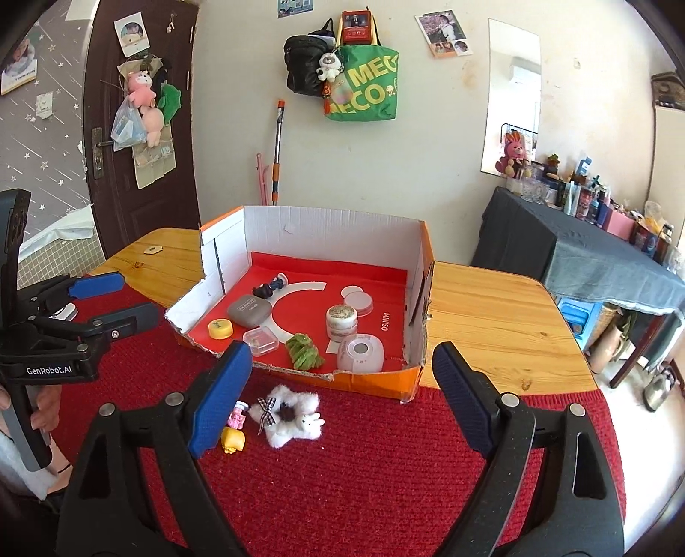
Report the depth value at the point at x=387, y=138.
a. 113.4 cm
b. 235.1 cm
a
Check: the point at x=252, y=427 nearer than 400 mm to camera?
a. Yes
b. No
a
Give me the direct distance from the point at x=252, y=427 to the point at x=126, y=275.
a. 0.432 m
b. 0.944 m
a
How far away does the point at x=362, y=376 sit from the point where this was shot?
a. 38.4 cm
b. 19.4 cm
b
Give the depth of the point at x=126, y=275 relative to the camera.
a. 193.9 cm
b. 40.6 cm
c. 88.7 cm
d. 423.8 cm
b
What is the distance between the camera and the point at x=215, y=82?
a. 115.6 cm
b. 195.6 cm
a
